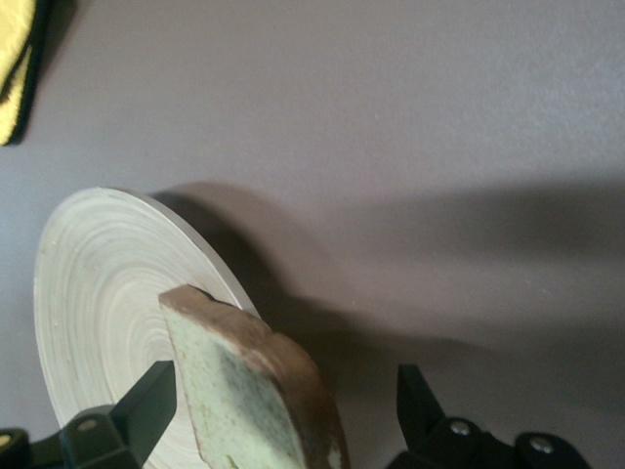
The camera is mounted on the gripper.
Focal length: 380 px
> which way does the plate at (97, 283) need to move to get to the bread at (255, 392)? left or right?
right
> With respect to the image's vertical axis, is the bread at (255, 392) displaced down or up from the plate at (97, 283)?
down
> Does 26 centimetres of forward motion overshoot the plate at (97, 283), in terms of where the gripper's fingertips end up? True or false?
true
